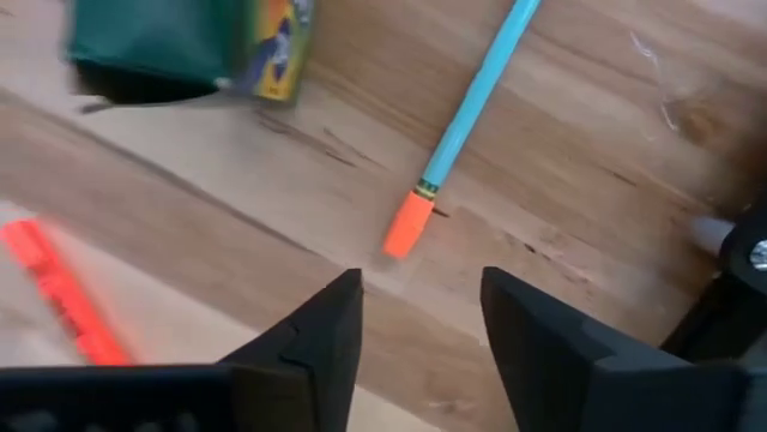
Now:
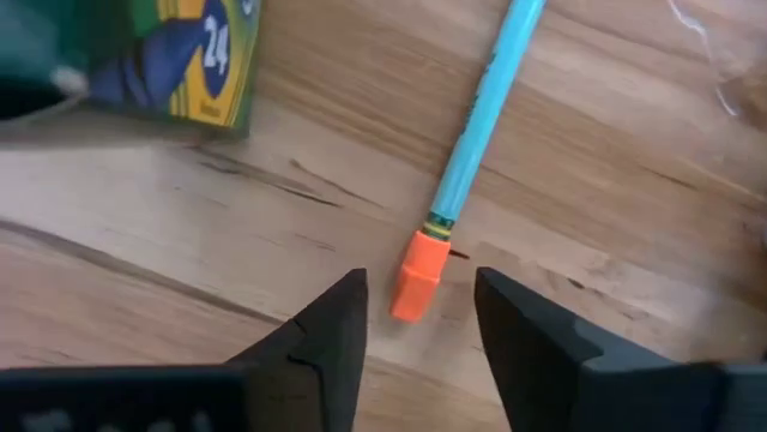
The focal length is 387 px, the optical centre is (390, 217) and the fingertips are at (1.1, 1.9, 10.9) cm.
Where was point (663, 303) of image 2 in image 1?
[599, 273]
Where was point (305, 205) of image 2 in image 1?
[330, 163]
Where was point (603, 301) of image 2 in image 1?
[550, 265]
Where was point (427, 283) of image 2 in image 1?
[413, 230]
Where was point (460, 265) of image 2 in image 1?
[441, 221]
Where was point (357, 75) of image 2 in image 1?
[379, 68]
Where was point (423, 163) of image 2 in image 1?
[420, 140]
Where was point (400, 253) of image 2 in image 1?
[396, 206]
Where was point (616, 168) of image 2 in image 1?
[572, 161]
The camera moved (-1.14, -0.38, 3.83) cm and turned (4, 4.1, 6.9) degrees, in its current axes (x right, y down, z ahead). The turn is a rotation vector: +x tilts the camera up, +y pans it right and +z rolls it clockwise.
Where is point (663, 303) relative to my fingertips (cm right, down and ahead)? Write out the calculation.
Same point in image 1: (599, 273)
Lens distortion: small
Without the rotation = (599, 273) rotated by (-4, -4.1, -6.9) degrees = (573, 275)
Parallax in x = 573 - 663 = -90 px
Pixels from centre = 573 - 390 = 183 px
Depth = (focal length * move right - pixels from centre * move ahead) / parallax = (387 * (-1.14) - 183 * 3.83) / (-90) = (-441.18 - 700.89) / (-90) = -1142.07 / (-90) = 12.7 cm
Right of the camera = (x - centre x) * depth / focal length = (663 - 390) * 12.7 / 387 = 9.0 cm
Down from the camera = (y - centre y) * depth / focal length = (303 - 217) * 12.7 / 387 = 2.8 cm
Offset = (right, down, depth) - fingertips = (9.0, 2.8, 12.7) - (1.1, 1.9, 10.9) = (7.9, 0.9, 1.8) cm
Between the fingers? no
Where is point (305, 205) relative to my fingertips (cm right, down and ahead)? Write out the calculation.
Same point in image 1: (330, 163)
Lens distortion: small
Without the rotation = (330, 163) rotated by (-4, -4.1, -6.9) degrees = (297, 199)
Parallax in x = 297 - 305 = -8 px, too small to triangulate
Estimated depth: about 11.0 cm
Right of the camera = (x - centre x) * depth / focal length = (305 - 390) * 11.0 / 387 = -2.4 cm
Down from the camera = (y - centre y) * depth / focal length = (205 - 217) * 11.0 / 387 = -0.3 cm
Offset = (right, down, depth) - fingertips = (-2.4, -0.3, 11.0) - (1.1, 1.9, 10.9) = (-3.5, -2.2, 0.1) cm
Between the fingers? no
